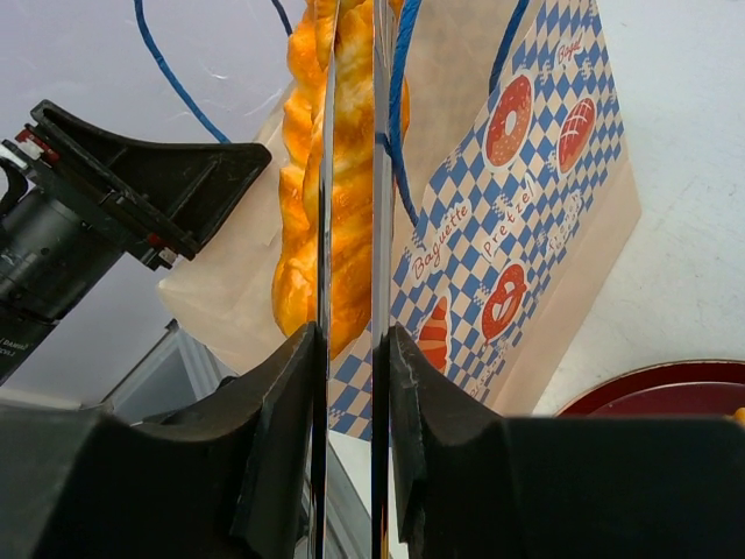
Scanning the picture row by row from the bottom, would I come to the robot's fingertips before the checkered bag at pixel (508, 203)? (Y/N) Y
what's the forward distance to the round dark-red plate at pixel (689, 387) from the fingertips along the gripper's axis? 0.079 m
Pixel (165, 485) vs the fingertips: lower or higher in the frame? lower
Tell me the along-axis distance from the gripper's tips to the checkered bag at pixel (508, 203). 0.117 m
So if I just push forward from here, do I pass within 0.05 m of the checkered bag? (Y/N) N
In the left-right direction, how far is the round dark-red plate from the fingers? right by 0.249 m
